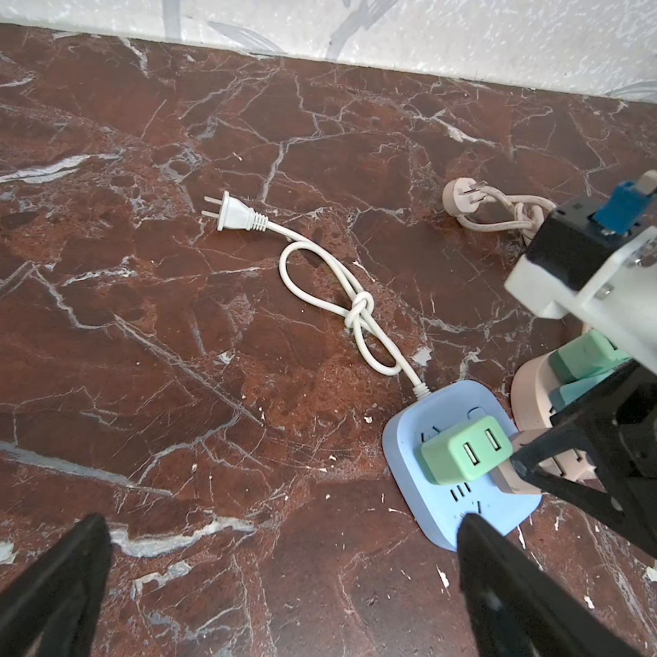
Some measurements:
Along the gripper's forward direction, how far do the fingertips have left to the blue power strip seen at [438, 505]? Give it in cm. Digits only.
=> 11.1
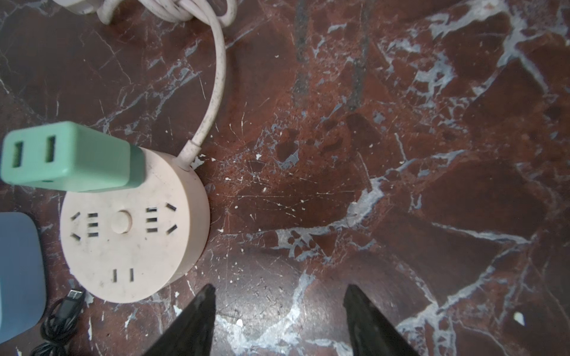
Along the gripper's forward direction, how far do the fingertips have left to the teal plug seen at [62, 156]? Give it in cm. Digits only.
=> 2.6
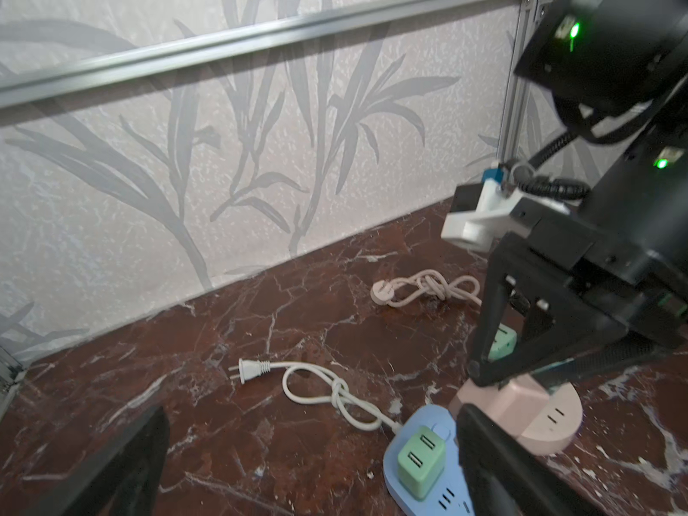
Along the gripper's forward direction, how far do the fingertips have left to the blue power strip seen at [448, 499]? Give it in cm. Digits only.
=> 7.7
